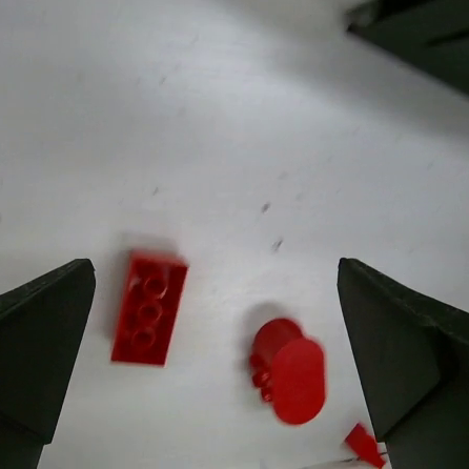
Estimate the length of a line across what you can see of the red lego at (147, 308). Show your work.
Actual span: about 3.1 cm
Edge pixels: (122, 303), (175, 314)
Apparent span = sqrt((175 - 122)^2 + (314 - 303)^2) = 54 px
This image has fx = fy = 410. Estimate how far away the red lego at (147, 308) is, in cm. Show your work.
Distance = focal length * actual span / apparent span = 410 * 3.1 / 54 = 23.5 cm
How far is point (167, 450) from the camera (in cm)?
28.1
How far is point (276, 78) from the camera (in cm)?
25.1
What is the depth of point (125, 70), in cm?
22.5
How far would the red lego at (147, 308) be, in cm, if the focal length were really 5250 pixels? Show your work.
Distance = focal length * actual span / apparent span = 5250 * 3.1 / 54 = 301.4 cm
